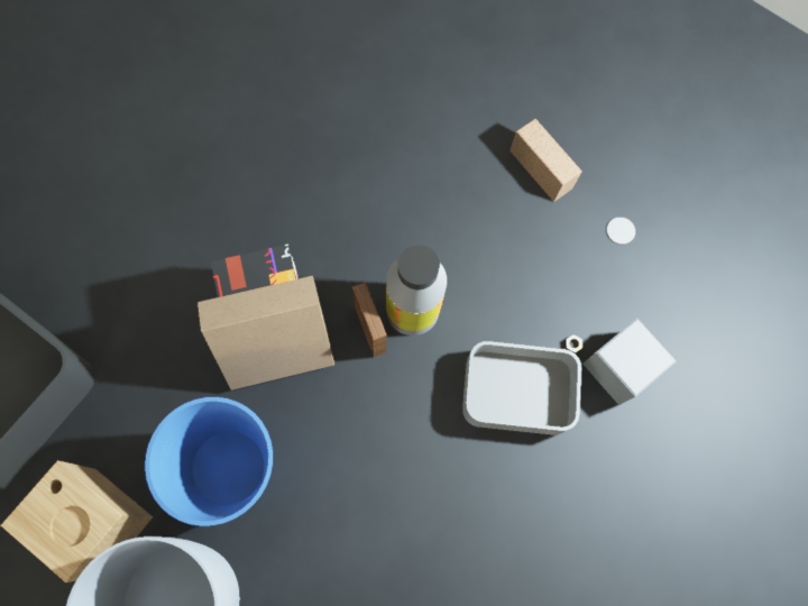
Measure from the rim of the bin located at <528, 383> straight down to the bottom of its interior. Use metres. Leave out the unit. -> 0.027
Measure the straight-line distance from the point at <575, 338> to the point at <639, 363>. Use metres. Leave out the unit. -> 0.063
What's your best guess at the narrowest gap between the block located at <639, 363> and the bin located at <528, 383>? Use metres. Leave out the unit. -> 0.010
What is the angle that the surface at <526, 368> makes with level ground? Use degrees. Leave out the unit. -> 0
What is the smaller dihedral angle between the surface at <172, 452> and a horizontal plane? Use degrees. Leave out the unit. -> 79
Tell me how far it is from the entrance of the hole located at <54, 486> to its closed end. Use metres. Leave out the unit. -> 0.017
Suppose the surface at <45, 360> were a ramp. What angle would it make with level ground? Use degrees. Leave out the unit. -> 0
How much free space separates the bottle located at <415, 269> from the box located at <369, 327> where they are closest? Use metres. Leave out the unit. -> 0.012
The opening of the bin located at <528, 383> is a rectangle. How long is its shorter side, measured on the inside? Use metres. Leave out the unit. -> 0.061
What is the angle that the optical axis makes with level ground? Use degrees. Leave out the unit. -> 74
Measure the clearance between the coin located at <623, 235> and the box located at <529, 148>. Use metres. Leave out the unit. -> 0.045
